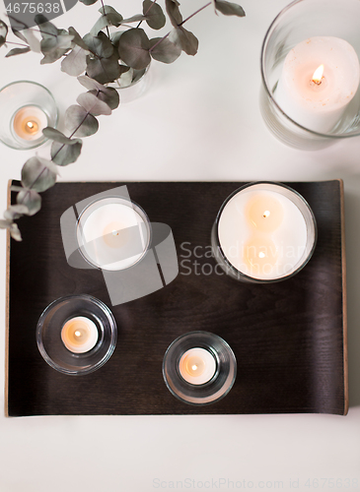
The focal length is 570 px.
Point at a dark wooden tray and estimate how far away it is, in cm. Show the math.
Pixel: (219, 304)
Endpoints: (9, 313), (343, 316)
Size in pixels = sqrt((343 - 9)^2 + (316 - 313)^2) = 334 px
Real size ≈ 35.0 cm
Depth = focal length * real size / size in pixels = 570 * 35.0 / 334 = 59.7 cm
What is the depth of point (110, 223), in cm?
58.3
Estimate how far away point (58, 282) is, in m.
0.594
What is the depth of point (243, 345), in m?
0.594
